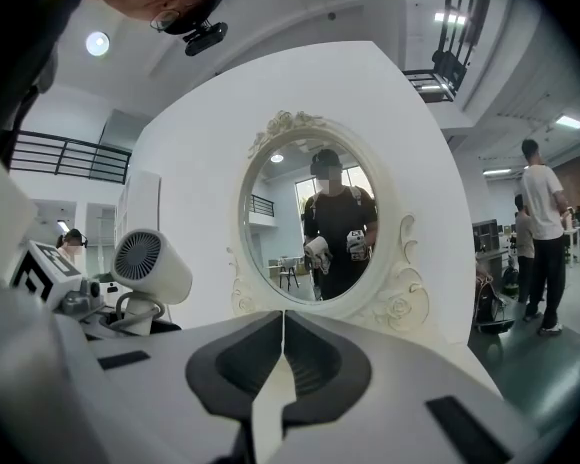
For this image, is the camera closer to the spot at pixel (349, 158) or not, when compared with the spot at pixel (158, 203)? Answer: Yes
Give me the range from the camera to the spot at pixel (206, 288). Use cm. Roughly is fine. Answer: Roughly 64 centimeters
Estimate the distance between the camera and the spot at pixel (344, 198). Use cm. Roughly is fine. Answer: Roughly 42 centimeters
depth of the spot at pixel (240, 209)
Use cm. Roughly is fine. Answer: Roughly 55 centimeters
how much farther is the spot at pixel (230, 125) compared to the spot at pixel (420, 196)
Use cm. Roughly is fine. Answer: Roughly 31 centimeters
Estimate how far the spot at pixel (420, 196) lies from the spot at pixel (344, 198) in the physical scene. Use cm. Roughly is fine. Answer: Roughly 20 centimeters
